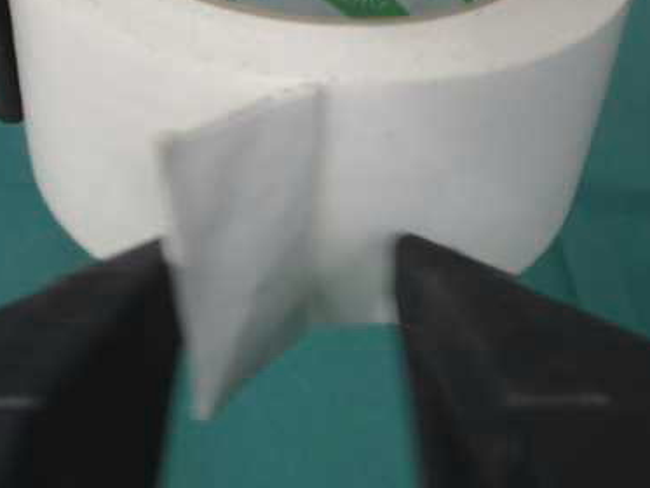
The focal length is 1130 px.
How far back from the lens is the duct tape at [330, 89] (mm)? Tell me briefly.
From where the picture was taken, the duct tape at [330, 89] is about 152 mm away.
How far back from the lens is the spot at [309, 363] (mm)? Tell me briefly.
From where the picture was taken, the spot at [309, 363] is about 394 mm away.
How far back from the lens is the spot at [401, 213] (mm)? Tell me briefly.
From where the picture was taken, the spot at [401, 213] is about 167 mm away.
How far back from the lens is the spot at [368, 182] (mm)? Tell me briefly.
From where the picture was taken, the spot at [368, 182] is about 162 mm away.
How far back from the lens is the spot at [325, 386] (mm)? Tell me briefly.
From where the picture was taken, the spot at [325, 386] is about 388 mm away.
